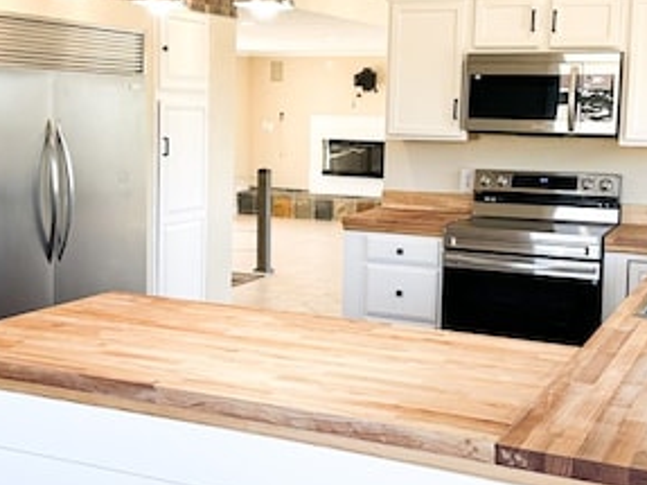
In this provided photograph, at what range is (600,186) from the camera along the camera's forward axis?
16.6 ft

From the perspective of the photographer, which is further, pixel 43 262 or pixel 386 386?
pixel 43 262

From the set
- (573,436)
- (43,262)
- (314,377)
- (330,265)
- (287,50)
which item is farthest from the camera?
(287,50)

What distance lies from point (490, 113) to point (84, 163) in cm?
201

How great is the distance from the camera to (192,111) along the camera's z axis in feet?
18.9

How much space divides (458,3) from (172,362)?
11.1ft

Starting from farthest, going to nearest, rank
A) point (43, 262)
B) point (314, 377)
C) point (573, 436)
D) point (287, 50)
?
1. point (287, 50)
2. point (43, 262)
3. point (314, 377)
4. point (573, 436)

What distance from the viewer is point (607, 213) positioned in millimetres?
4986

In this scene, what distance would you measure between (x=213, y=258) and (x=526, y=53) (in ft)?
7.75

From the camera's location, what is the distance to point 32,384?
6.89ft

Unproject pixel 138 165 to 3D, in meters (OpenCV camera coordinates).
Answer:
(-0.98, -0.41, 5.20)

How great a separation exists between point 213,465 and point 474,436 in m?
0.55

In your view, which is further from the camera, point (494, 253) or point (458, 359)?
point (494, 253)

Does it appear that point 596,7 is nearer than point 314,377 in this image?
No

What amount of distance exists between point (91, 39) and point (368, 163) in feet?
26.9

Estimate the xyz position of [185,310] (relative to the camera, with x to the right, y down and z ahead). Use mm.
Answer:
(-380, 185, 2724)

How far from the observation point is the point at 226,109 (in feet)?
20.1

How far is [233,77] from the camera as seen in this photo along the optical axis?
20.6 ft

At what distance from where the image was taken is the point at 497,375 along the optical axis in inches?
81.6

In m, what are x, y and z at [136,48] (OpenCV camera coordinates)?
(-1.00, -1.04, 5.23)

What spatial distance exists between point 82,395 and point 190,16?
3.99 metres

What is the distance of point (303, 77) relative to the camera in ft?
42.9

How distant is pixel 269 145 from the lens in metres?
13.4
